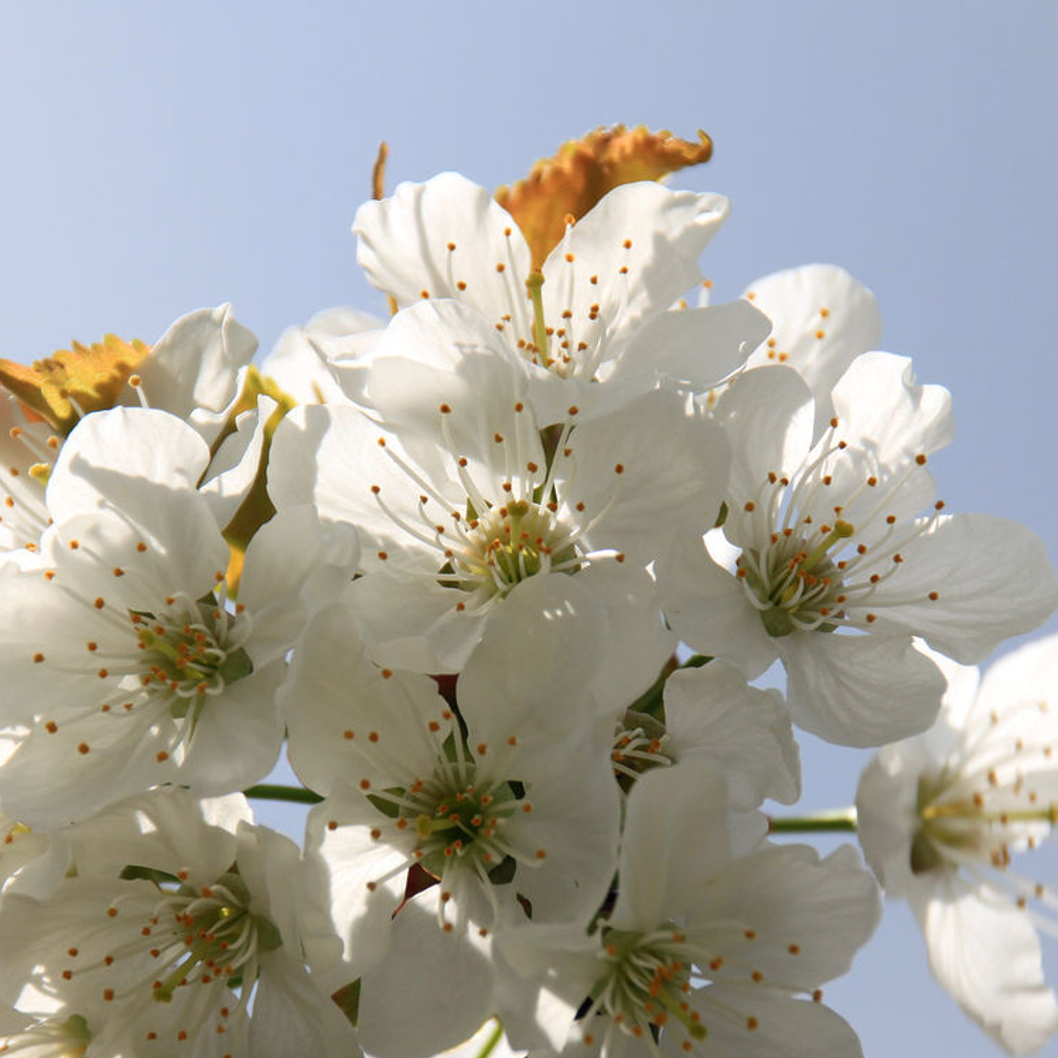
Q: At what distance from the camera does the cluster of white flowers appear (centimeters)? Reply in plain English.
A: Depth: 13.7 centimetres.
Q: At what distance from the camera does the orange-tinted leaf at (591,178) appear (centimeters)? Reply in plain English.
A: Depth: 15.3 centimetres.
Q: At what distance from the camera does the surface at (6,408) appear (centimeters)? Reply in plain English.
A: Depth: 15.1 centimetres.
Q: At what distance from the camera does the flower center at (458,821) appear (centimeters)? Reply in plain English.
A: Depth: 13.2 centimetres.
Q: At what distance from the camera does the white blossom at (996,816) appear (centimeters)? Reply in plain English.
A: Depth: 15.5 centimetres.
Q: At what distance from the camera does the surface at (323,743) appear (centimeters)? Reply in plain English.
A: Depth: 12.8 centimetres.
